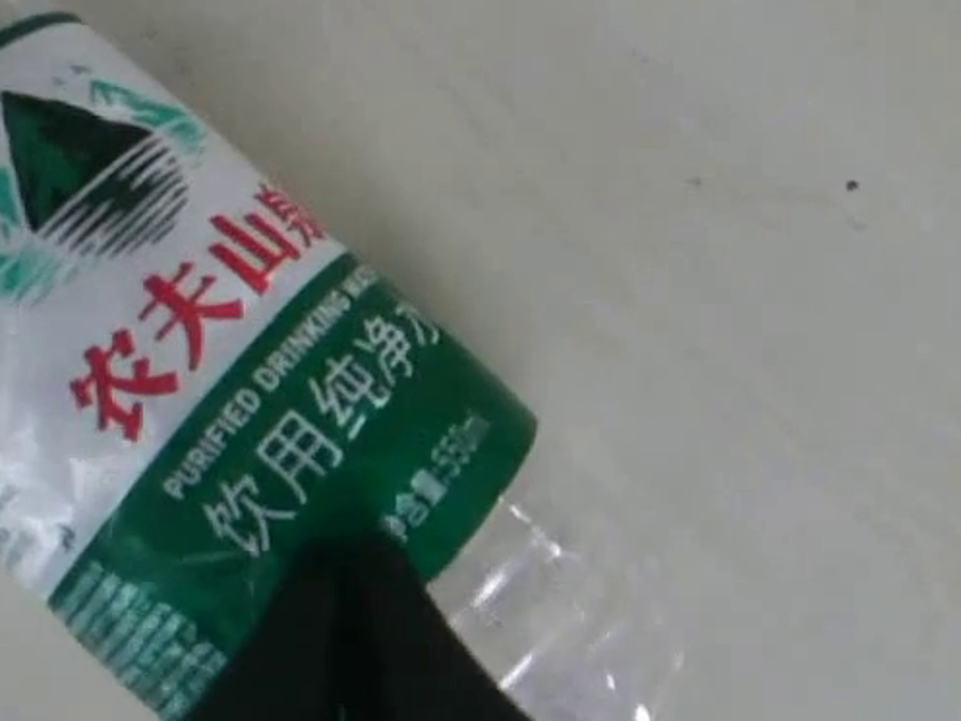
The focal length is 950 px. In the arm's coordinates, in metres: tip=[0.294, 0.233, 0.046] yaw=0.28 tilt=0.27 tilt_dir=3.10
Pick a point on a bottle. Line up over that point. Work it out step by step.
Bottle: at (95, 329)
Spot straight below the gripper: (422, 461)
Gap right in the image ~ -0.035 m
Gap up in the image ~ 0.033 m
Image right, in the arm's axes = (cos(yaw), sin(yaw)) = (cos(0.28), sin(0.28)) = (0.961, 0.276)
Image up, in the arm's axes = (-sin(yaw), cos(yaw)) = (-0.276, 0.961)
Move = gap right * image right + gap up * image up = -0.035 * (0.961, 0.276) + 0.033 * (-0.276, 0.961) = (-0.043, 0.022) m
Goal = tip + move = (0.294, 0.233) + (-0.043, 0.022) = (0.251, 0.255) m
Distance to move = sqrt((-0.043)**2 + 0.022**2) = 0.048 m
Already lined up (within 0.02 m)? 0.048 >= 0.02, so no
